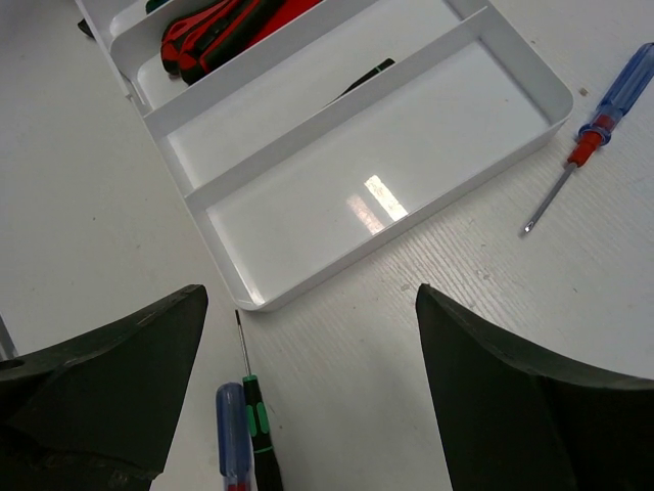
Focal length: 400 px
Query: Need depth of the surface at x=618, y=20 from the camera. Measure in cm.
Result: 30.0
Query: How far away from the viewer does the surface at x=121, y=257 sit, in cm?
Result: 33.3
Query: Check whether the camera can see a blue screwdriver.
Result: Yes.
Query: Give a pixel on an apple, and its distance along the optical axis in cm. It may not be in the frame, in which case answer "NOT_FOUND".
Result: NOT_FOUND
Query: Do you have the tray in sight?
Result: Yes.
